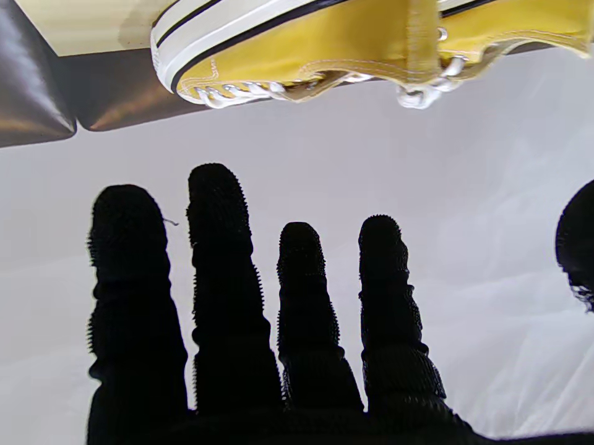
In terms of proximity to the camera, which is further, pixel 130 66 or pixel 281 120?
pixel 281 120

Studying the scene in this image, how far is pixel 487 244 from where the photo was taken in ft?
1.79

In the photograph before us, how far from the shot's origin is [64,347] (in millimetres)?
324

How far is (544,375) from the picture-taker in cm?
63.0

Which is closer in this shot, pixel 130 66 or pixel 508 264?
pixel 130 66

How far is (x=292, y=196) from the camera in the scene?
407mm

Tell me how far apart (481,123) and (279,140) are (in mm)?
329

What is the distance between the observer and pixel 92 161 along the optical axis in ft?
1.04

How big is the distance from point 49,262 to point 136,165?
0.12m

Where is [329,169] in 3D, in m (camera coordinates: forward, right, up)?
(0.423, 0.041, 0.066)

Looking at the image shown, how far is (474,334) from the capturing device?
55.0 centimetres

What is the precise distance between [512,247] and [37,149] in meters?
0.66

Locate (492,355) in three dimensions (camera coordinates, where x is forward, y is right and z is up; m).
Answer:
(0.570, 0.329, -0.225)

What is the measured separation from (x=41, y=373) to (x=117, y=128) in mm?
243

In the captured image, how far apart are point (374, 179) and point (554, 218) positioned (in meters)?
0.38

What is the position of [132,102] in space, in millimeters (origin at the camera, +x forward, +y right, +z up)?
(318, -156, 114)

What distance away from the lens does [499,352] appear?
0.58 m

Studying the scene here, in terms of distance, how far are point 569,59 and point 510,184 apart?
24.3 cm

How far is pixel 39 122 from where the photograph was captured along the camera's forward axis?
0.29 m

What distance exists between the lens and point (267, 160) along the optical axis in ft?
1.27

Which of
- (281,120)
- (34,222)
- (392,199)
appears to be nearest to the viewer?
(34,222)

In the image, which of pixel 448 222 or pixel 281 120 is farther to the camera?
pixel 448 222

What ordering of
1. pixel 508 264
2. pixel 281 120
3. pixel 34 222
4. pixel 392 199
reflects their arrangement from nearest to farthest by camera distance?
1. pixel 34 222
2. pixel 281 120
3. pixel 392 199
4. pixel 508 264
